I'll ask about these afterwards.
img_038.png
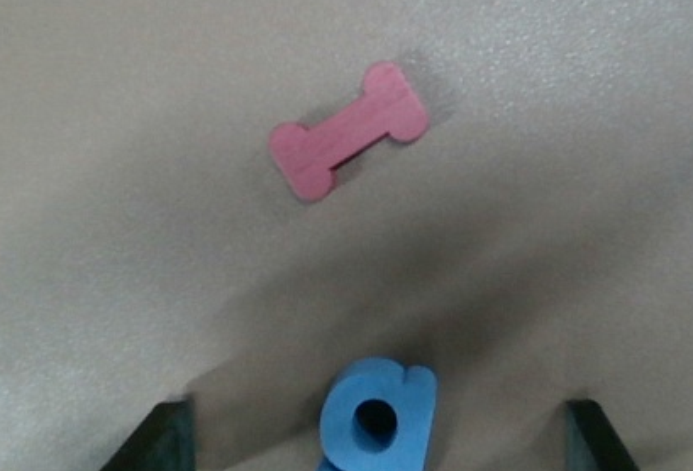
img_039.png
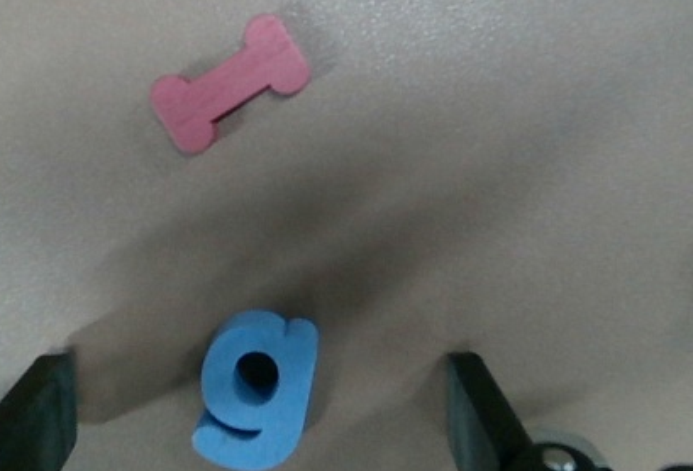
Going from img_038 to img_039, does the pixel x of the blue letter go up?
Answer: no
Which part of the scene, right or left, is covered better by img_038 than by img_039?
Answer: left
